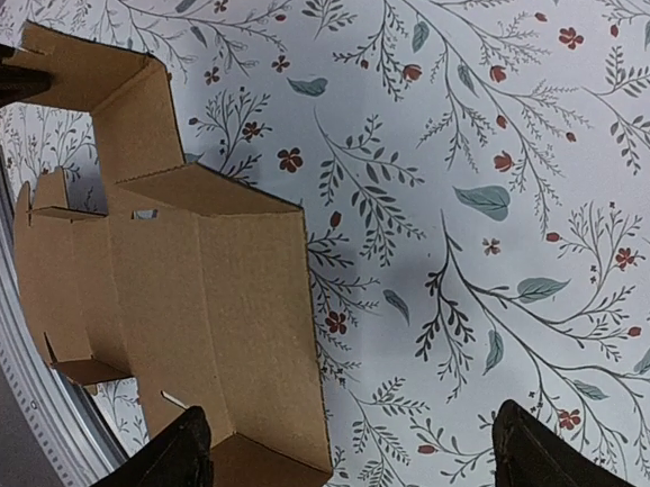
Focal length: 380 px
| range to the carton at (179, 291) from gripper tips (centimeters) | 11.2 |
